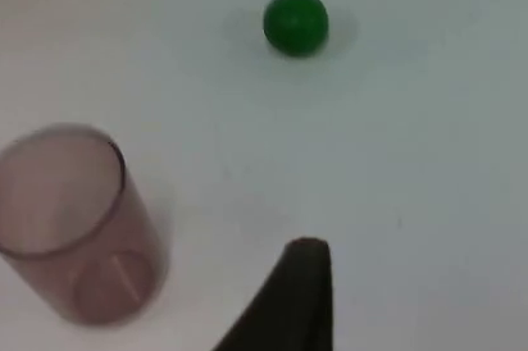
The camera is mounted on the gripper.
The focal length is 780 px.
What's your best estimate of how long the cup is? Round it. Write numbers in words.
eleven centimetres
I'd like the distance from the camera to the cup. Round it. Write numbers in words.
forty-two centimetres
